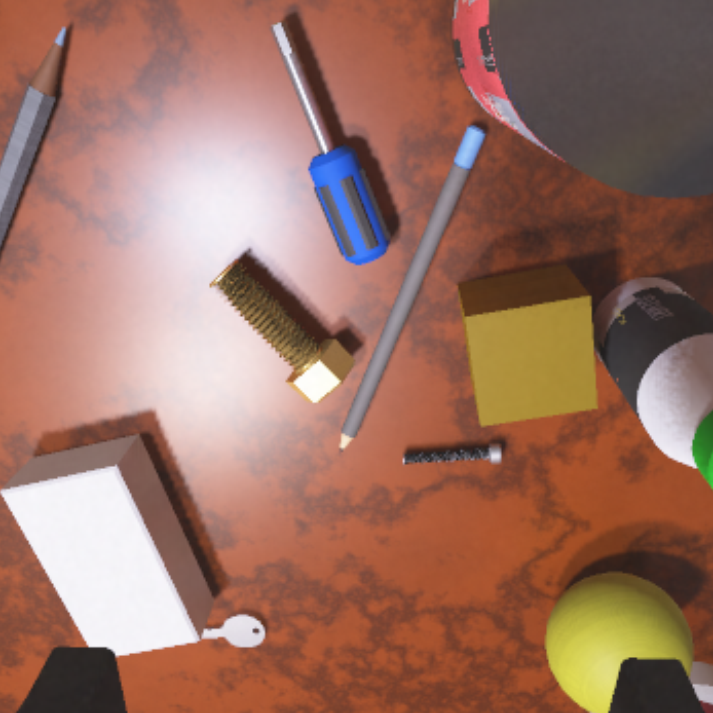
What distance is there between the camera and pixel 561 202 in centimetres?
28.8

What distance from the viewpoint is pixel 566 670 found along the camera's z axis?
30.9 centimetres

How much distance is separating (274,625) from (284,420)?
122 millimetres

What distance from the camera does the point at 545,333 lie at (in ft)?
0.86

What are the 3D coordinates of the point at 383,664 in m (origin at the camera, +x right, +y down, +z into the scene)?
(0.014, 0.168, 0.380)

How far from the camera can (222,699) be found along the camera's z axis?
39.6cm

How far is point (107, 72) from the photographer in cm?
28.3

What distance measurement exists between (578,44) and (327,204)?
0.17 m

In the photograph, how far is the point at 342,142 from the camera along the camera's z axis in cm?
28.6

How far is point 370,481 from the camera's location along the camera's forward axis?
33.9 cm

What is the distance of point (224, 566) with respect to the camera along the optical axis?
362 mm

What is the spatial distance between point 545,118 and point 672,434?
0.13 metres

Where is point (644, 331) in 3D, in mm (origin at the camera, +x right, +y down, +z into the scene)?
(102, -9, 254)
